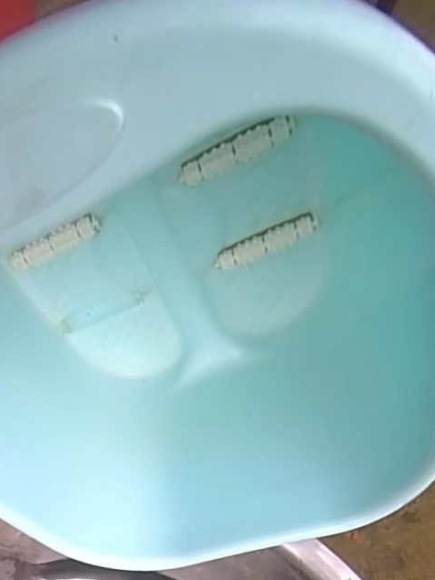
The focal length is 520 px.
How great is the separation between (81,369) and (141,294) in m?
0.102

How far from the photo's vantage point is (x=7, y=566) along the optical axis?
1.610 ft

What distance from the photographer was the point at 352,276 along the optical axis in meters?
0.499

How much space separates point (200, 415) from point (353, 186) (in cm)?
22.6

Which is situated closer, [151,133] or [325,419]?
[151,133]

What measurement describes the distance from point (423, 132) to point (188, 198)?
0.258 metres

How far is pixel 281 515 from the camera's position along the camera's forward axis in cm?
40.2

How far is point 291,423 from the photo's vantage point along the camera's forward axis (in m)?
0.469

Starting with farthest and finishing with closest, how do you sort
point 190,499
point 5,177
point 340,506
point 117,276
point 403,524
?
point 403,524 > point 117,276 > point 190,499 > point 340,506 > point 5,177

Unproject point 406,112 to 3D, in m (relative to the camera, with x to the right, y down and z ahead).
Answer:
(0.058, -0.053, 0.208)

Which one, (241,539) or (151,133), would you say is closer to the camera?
(151,133)

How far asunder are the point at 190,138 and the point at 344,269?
0.318 meters

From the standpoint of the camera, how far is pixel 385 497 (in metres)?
0.376

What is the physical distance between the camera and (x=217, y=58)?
191mm

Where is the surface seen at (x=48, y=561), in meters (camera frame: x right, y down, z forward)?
(-0.190, 0.308, 0.519)

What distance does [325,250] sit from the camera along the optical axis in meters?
0.495

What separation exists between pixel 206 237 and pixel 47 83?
297mm

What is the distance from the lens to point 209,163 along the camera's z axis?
0.442 m

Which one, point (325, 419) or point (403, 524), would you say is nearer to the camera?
point (325, 419)

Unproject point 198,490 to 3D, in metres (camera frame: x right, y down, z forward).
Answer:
(-0.015, 0.178, 0.441)

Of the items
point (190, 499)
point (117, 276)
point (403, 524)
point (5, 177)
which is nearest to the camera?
point (5, 177)

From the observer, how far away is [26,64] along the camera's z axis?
185mm

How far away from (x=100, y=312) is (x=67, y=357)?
57 millimetres
